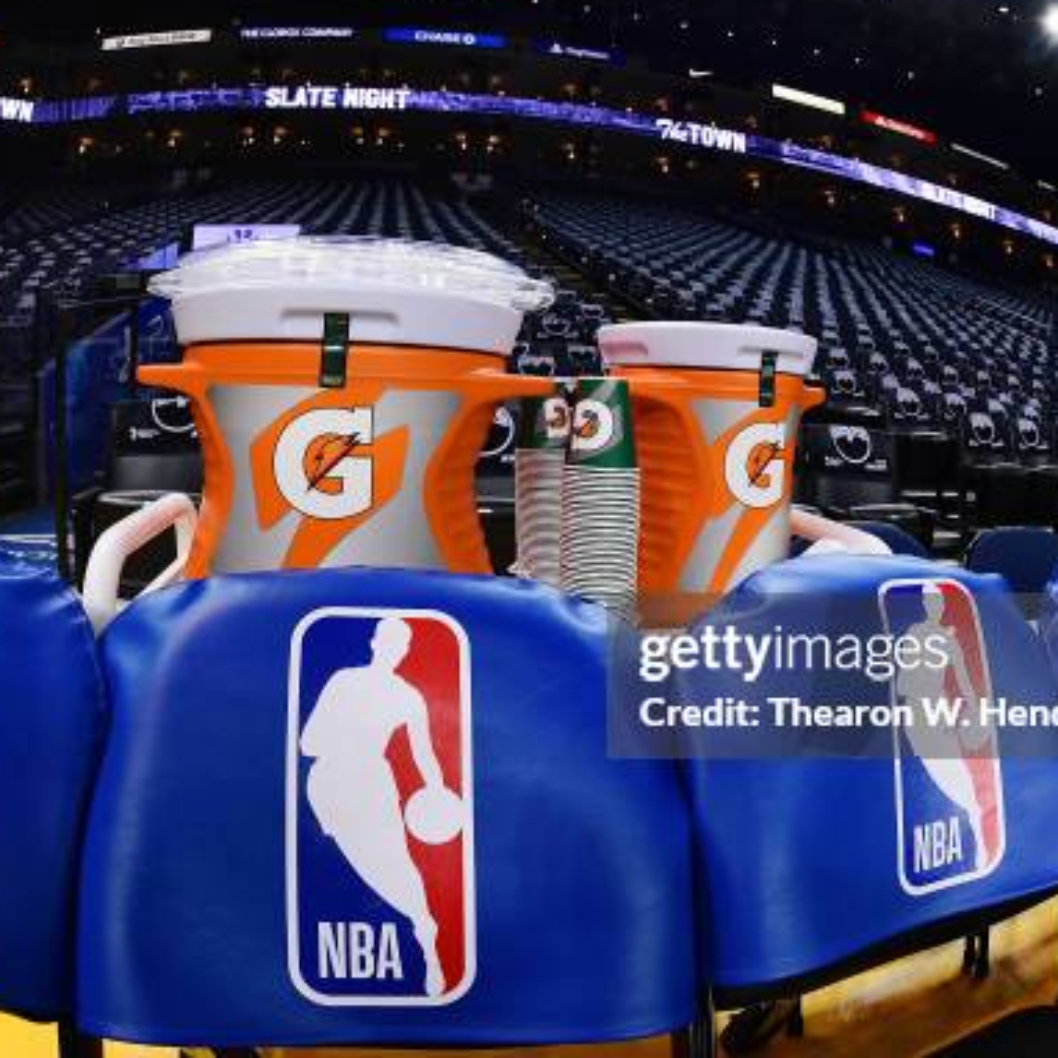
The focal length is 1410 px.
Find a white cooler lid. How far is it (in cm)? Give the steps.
Pixel: (350, 289)
Opposite edges: (150, 289), (552, 297)
Size in pixels = √((552 - 150)² + (297 - 289)²) = 402 px
True size ≈ 40.0 cm
Depth = focal length · true size / size in pixels = 1410 · 40.0 / 402 = 140.3 cm
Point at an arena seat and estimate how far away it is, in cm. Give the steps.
Pixel: (311, 865)
Opposite edges: (101, 787), (688, 865)
Size in pixels = √((688 - 101)² + (865 - 787)²) = 592 px
True size ≈ 48.9 cm
Depth = focal length · true size / size in pixels = 1410 · 48.9 / 592 = 116.5 cm
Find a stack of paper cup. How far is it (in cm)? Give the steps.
Pixel: (602, 499)
Opposite edges: (602, 380), (607, 607)
Size in pixels = √((607 - 602)² + (607 - 380)²) = 227 px
True size ≈ 24.1 cm
Depth = focal length · true size / size in pixels = 1410 · 24.1 / 227 = 149.7 cm
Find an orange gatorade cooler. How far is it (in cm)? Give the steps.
Pixel: (344, 397)
Opposite edges: (186, 566), (502, 261)
Size in pixels = √((502 - 186)² + (566 - 261)²) = 439 px
True size ≈ 43.0 cm
Depth = focal length · true size / size in pixels = 1410 · 43.0 / 439 = 138.1 cm
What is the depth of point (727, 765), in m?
1.227
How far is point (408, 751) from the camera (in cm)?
116.6
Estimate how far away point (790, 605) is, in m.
1.249
